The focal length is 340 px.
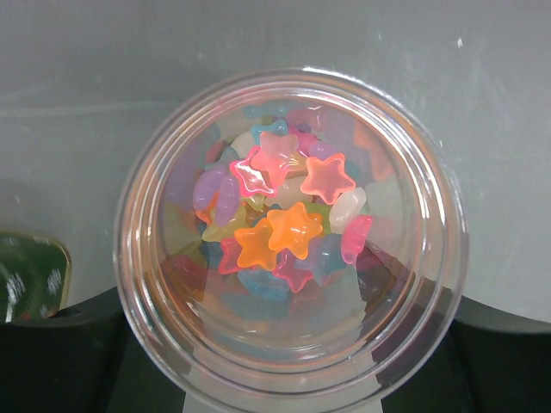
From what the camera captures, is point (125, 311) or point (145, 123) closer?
point (125, 311)

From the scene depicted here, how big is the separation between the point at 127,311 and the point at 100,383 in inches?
0.59

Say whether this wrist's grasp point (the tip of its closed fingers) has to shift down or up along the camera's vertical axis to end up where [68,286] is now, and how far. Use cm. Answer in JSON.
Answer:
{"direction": "down", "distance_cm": 2.5}

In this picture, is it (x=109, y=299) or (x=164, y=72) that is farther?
(x=164, y=72)

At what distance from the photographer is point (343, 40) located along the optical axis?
0.18m

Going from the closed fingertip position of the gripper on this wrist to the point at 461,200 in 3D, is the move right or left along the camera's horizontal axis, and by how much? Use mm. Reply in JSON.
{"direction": "right", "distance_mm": 100}

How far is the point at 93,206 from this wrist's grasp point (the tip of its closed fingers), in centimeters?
10.7

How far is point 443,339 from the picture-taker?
0.07m

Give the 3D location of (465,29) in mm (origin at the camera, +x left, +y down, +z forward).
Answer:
(-101, -97, 181)

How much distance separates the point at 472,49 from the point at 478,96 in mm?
26

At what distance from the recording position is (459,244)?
0.19m

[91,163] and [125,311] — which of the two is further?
[91,163]

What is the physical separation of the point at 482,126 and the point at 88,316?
8.07 inches

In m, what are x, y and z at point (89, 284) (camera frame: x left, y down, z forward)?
(0.104, 0.042, 0.183)

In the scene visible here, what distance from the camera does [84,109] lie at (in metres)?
0.17

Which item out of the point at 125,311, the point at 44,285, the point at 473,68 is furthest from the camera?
the point at 473,68

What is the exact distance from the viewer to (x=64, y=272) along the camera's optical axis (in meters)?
0.18

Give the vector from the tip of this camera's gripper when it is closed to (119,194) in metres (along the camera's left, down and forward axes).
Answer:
(0.087, -0.026, 0.029)

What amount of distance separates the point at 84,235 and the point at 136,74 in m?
0.09

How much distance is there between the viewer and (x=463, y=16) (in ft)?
0.59

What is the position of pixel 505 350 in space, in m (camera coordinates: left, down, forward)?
(-0.033, 0.021, 0.048)

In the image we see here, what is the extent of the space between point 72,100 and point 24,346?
0.535 feet

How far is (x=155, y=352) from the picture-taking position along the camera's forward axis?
0.09m

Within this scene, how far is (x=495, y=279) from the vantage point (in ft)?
0.64

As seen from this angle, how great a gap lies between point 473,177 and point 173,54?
178 mm

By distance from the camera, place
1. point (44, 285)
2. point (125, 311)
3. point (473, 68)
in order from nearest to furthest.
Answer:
1. point (125, 311)
2. point (44, 285)
3. point (473, 68)

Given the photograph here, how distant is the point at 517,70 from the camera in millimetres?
185
